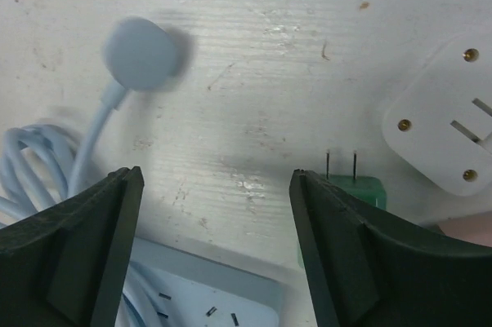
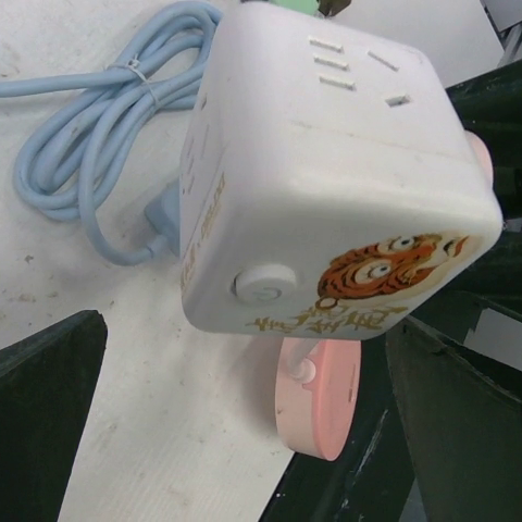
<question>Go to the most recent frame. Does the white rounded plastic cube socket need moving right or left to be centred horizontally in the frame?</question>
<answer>Left.</answer>
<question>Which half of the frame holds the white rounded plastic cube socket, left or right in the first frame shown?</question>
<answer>Right.</answer>
